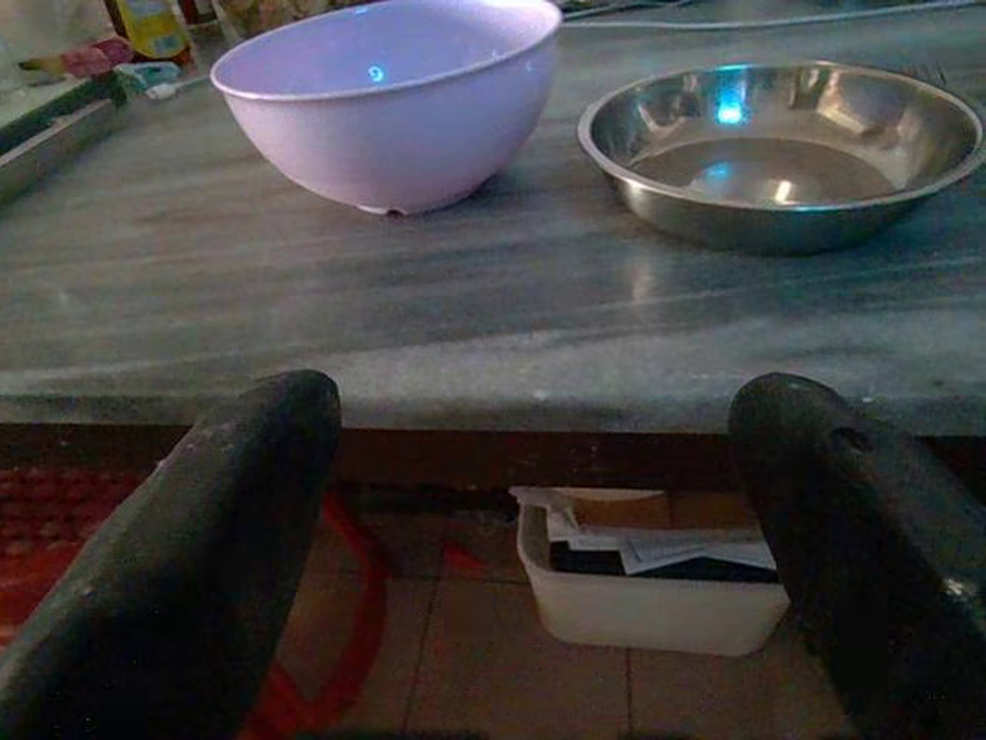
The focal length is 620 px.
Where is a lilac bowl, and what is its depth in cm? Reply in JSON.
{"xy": [389, 96], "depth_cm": 20.5}
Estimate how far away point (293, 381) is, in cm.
9.2
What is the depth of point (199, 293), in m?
0.250
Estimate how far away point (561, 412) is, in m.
0.186
